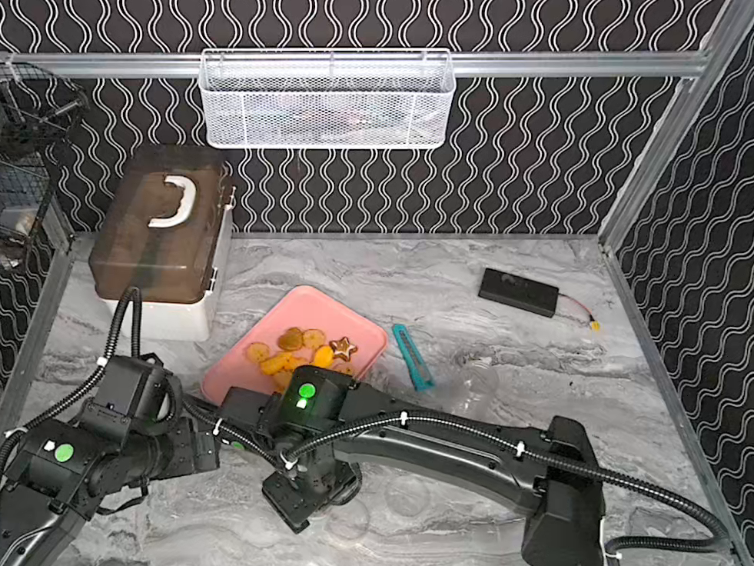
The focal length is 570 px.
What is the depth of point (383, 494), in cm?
88.7
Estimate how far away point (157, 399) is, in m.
0.583
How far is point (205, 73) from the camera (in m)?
0.932
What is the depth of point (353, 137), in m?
0.922
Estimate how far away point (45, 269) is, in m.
1.212
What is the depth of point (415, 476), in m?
0.499
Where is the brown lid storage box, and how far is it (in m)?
(164, 227), 0.963 m
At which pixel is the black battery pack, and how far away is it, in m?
(503, 287), 1.120 m
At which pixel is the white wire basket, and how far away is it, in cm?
(303, 92), 60.8 cm
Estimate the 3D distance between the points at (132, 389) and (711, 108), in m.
1.018
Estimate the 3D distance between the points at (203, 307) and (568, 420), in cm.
62.7
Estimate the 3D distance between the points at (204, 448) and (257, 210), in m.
0.664
